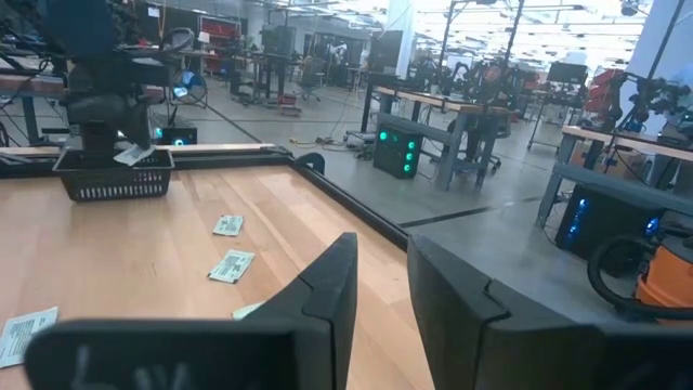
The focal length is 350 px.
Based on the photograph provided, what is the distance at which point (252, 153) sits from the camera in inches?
33.39

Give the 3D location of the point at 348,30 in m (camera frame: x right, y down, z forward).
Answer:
(0.057, -2.191, 4.741)

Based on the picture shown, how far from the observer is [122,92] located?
466 mm

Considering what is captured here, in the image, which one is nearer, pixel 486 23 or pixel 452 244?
pixel 452 244

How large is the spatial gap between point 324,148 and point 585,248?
2755mm

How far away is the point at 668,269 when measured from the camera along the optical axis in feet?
5.991

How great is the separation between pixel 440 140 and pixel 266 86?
2.599m

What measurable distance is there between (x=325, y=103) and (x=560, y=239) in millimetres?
3489

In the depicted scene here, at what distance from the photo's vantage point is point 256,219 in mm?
548

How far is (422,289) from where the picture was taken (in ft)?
0.291

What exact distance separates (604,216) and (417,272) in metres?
2.978

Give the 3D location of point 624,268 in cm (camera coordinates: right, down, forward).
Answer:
(187.8, 50.8, 231.9)

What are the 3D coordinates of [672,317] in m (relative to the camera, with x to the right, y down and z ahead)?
(1.615, 0.617, 1.703)

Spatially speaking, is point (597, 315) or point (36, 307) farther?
point (597, 315)

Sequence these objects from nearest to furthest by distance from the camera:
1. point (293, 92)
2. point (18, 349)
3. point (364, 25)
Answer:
point (18, 349)
point (364, 25)
point (293, 92)

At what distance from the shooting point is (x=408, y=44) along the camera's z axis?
3988 millimetres

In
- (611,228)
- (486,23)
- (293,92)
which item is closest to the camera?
(611,228)

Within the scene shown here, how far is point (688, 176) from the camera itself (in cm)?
233.4

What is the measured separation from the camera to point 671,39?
2834mm

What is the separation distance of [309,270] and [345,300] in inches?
0.42

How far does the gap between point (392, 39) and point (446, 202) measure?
5.881ft

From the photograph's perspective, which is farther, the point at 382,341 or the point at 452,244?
the point at 452,244

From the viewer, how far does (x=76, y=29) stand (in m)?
0.390
